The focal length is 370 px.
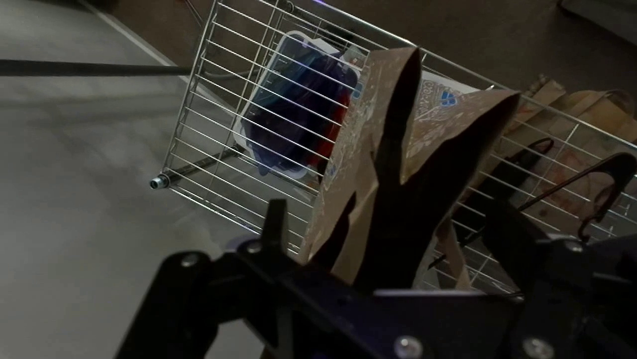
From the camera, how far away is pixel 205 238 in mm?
835

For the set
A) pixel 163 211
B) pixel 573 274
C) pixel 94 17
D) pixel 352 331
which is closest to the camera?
pixel 352 331

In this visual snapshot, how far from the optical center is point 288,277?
0.307 ft

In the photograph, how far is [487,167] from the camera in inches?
33.14

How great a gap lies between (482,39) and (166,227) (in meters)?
1.335

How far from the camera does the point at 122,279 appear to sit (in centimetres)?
62.3

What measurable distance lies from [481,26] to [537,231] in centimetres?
153.5

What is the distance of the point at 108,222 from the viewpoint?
704mm

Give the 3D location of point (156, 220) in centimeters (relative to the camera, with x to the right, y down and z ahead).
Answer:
(-35.6, 8.7, 78.8)

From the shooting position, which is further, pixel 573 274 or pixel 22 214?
pixel 22 214

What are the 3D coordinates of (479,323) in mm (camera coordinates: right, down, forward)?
(37, 34, 86)

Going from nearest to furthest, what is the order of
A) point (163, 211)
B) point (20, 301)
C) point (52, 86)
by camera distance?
point (20, 301), point (163, 211), point (52, 86)

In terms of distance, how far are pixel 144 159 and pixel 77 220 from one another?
30.7 cm

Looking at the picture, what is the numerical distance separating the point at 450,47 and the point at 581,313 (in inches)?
61.43

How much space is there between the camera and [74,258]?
1.966 ft

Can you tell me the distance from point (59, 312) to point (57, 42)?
3.449 ft

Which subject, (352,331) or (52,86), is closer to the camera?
(352,331)

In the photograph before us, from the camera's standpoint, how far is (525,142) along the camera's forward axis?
0.808m

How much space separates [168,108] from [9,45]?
44.3 centimetres

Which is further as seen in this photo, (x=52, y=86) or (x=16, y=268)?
(x=52, y=86)

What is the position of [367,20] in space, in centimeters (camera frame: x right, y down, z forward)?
(18.7, -65.3, 149.1)

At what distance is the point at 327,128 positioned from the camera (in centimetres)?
76.0

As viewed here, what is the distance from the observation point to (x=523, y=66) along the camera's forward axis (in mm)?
1435
